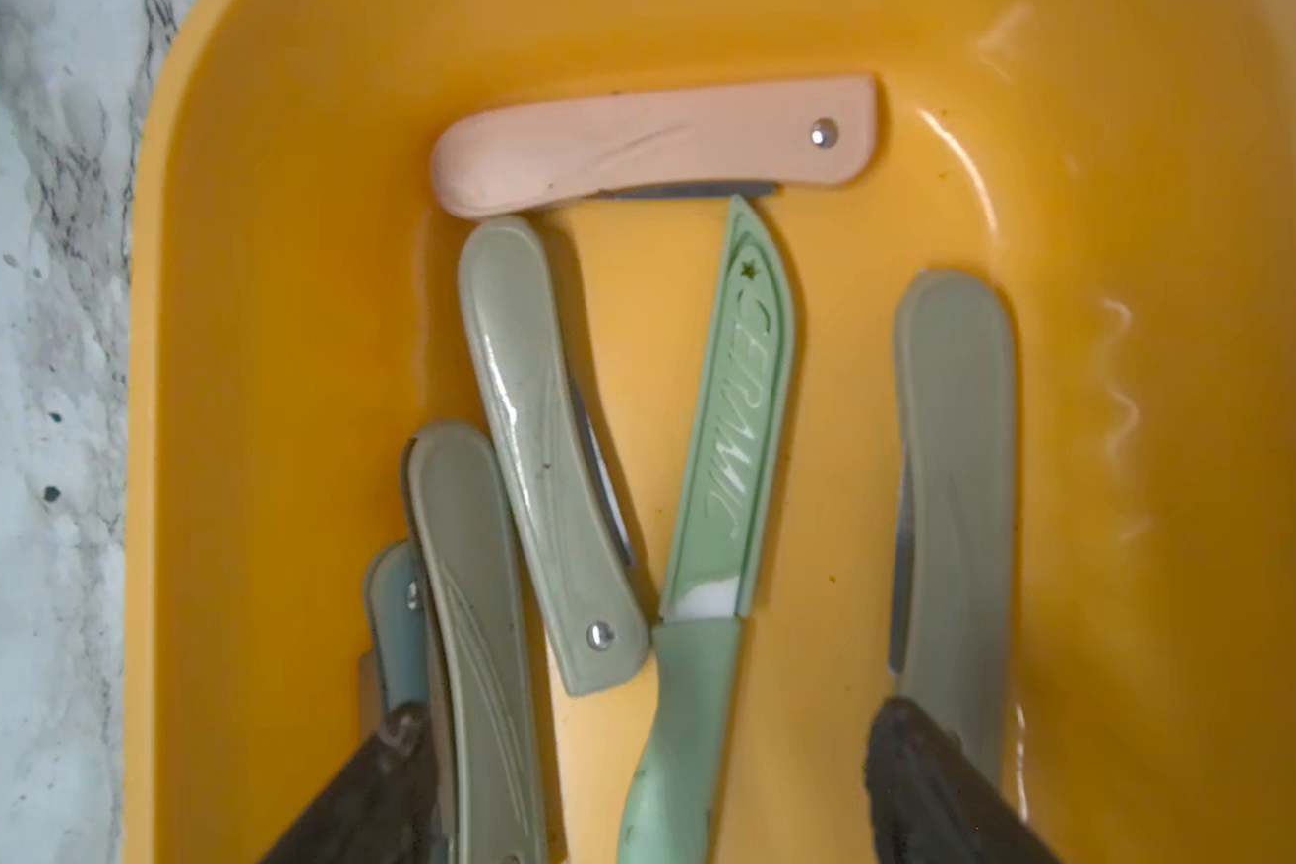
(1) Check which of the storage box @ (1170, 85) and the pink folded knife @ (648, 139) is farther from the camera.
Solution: Probably the pink folded knife.
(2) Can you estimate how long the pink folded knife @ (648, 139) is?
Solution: I'd say 9.7 centimeters.
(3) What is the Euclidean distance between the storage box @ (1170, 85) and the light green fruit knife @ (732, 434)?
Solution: Estimated: 8.9 centimeters.
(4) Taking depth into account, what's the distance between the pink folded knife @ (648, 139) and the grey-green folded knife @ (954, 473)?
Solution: Around 8.8 centimeters, point to point.
